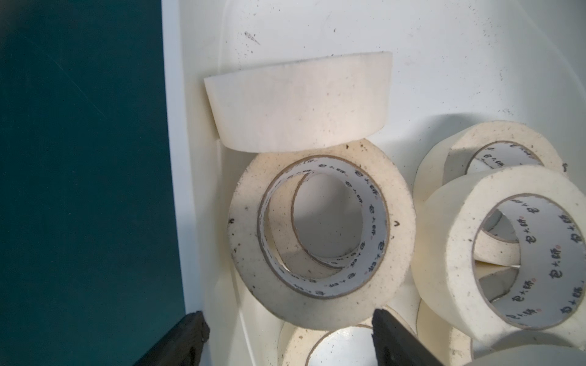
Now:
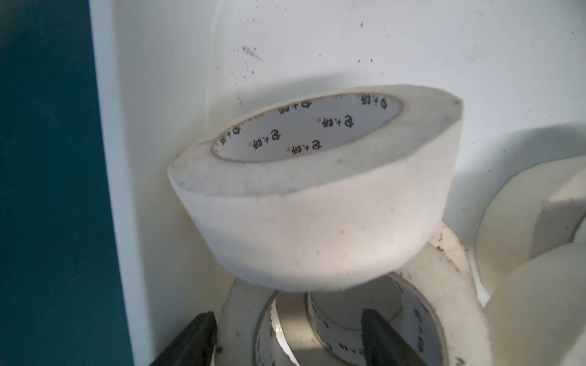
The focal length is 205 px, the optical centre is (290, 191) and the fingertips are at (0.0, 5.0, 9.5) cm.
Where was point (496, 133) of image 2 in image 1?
[423, 114]
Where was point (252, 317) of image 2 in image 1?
[258, 195]
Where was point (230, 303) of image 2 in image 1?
[241, 185]
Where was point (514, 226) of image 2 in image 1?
[433, 169]
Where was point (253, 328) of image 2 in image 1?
[258, 203]
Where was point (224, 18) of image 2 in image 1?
[232, 8]
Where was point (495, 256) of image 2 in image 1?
[424, 193]
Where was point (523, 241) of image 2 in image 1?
[438, 176]
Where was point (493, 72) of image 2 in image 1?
[420, 74]
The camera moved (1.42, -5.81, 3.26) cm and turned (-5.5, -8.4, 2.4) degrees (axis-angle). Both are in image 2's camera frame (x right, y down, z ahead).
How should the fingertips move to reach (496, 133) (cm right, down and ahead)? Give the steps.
In image 1: (423, 114)
Lens distortion: small, but non-square pixels can throw off triangulation
Depth ≈ 14.3 cm
Right of the camera ≈ 14.4 cm
Down from the camera ≈ -3.8 cm
From the fingertips = (right, down, depth) - fingertips = (14.4, -3.8, 14.3) - (0.0, 5.0, 9.5) = (14.4, -8.8, 4.8) cm
Between the fingers? no
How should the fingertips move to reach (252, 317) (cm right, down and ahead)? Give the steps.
In image 1: (258, 195)
Lens distortion: small
With the camera's turn undone = (258, 195) rotated by (5.5, 8.4, -2.4) degrees = (288, 176)
Shift in y = 176 - 317 = -141 px
Pixels from centre = 176 - 191 = -15 px
Depth = (focal length × move down - pixels from centre × move ahead) / shift = (205 × (-5.81) - (-15) × 3.26) / (-141) = (-1191.05 - (-48.9)) / (-141) = -1142.15 / (-141) = 8.1 cm
Right of the camera ≈ -1.5 cm
Down from the camera ≈ 4.6 cm
From the fingertips = (right, down, depth) - fingertips = (-1.5, 4.6, 8.1) - (0.0, 5.0, 9.5) = (-1.5, -0.4, -1.4) cm
Between the fingers? maybe
